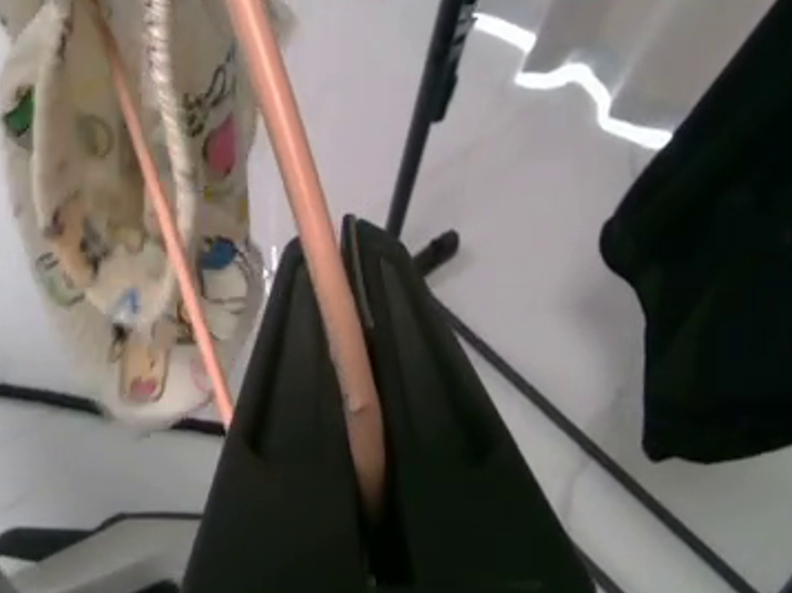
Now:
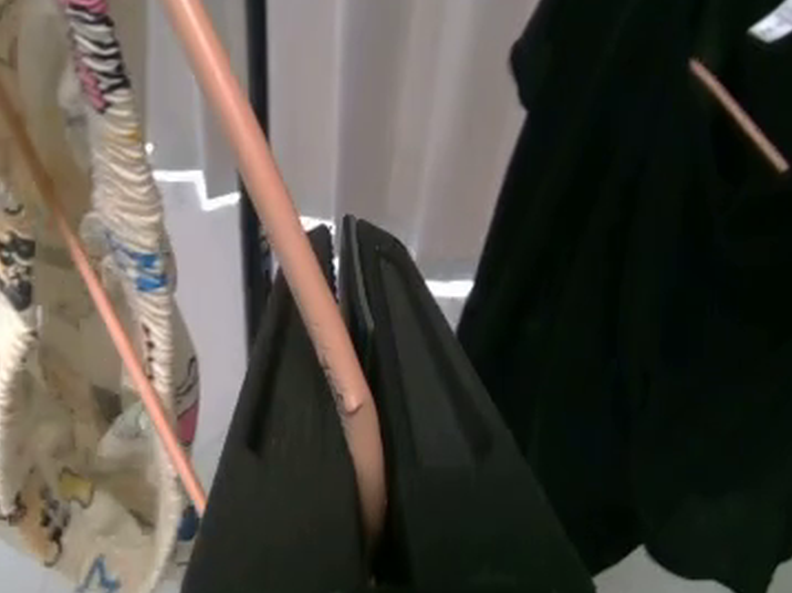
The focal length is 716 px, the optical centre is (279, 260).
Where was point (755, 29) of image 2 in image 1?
out of view
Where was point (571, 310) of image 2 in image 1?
out of view
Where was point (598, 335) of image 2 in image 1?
out of view
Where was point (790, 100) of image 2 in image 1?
out of view
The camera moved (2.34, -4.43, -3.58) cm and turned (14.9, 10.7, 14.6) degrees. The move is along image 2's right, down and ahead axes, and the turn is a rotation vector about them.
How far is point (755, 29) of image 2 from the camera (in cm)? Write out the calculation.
In image 1: out of view, so can't triangulate
Estimated depth ≈ 41.9 cm
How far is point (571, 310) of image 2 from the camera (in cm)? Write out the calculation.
In image 1: out of view, so can't triangulate
Estimated depth ≈ 63.3 cm
